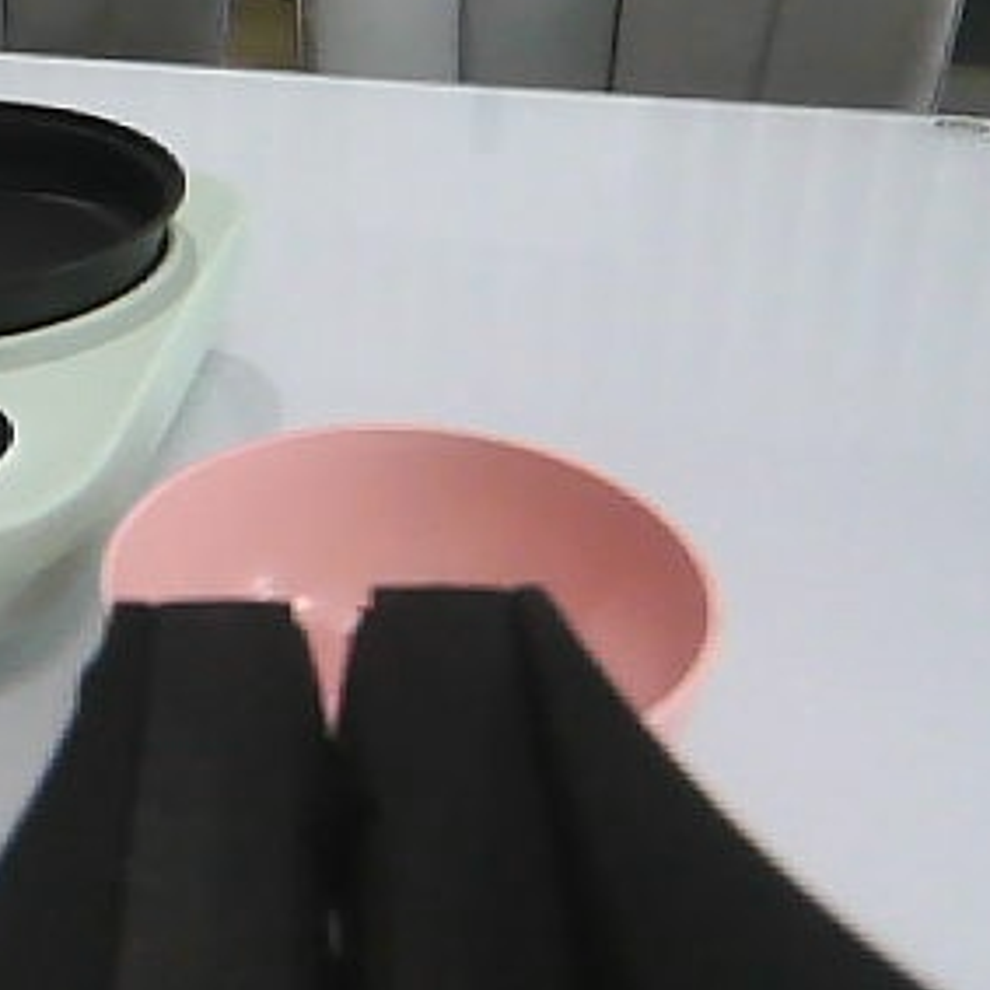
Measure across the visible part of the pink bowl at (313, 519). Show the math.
Physical span ≈ 13.1 cm
Edges: (108, 543), (715, 594)
Span in pixels = √((715 - 108)² + (594 - 543)²) = 609 px
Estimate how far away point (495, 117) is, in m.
0.867
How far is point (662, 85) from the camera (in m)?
1.326
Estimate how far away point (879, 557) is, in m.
0.494
